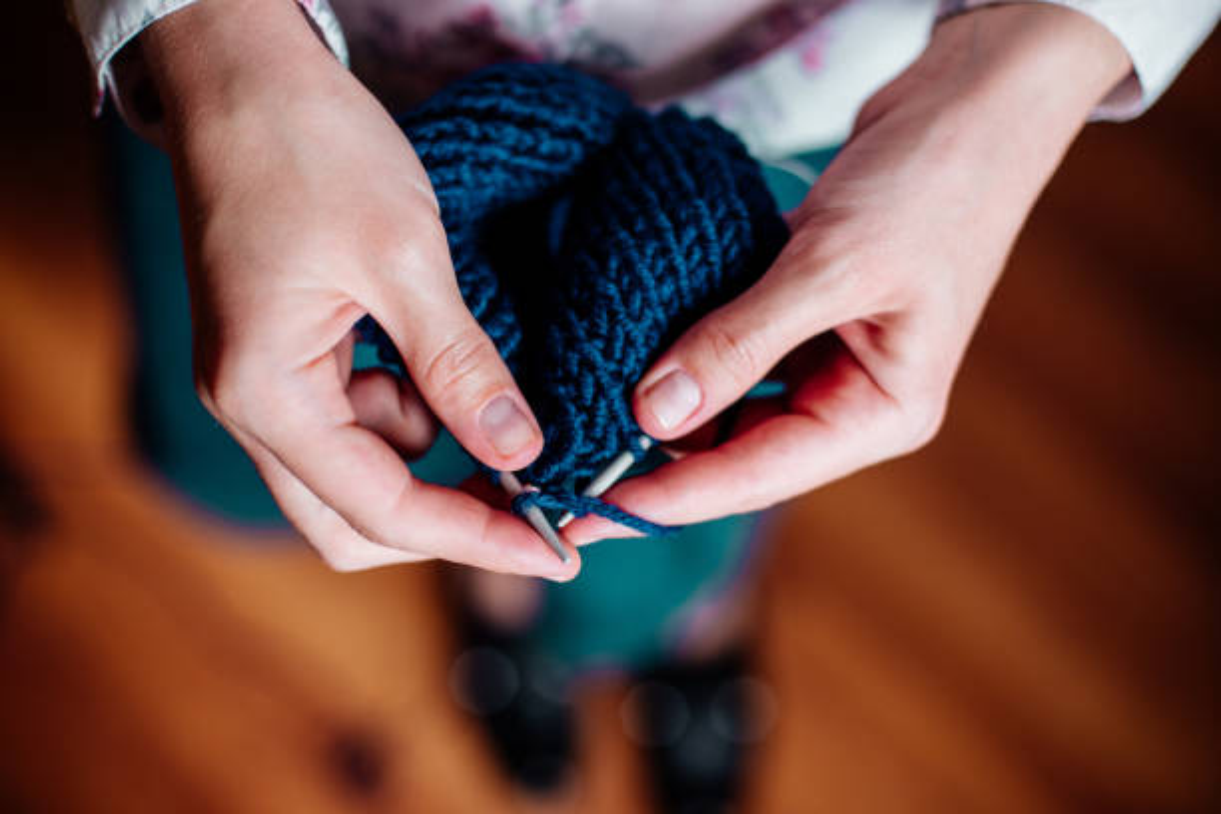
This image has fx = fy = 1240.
distance from camera to the knitting needle @ (535, 517)? Roughly is fine. Tell me briefly. -> That's 371 millimetres.
Teleop here, how wide is the knitting needle @ (535, 517) so I can set the jaws? Roughly is fine. Tell me briefly. -> 5 millimetres, roughly.
The navy blue yarn @ (585, 248) less wide than 300 millimetres? -> yes
need distance the navy blue yarn @ (585, 248) to the knitting needle @ (535, 517)
Roughly is fine. Tell me briefly. -> It comes to 83 millimetres.
Let's figure out how wide the wooden knitting needle @ (609, 475) is. Roughly is fine. Tell me briefly. -> I'd estimate 6 millimetres.
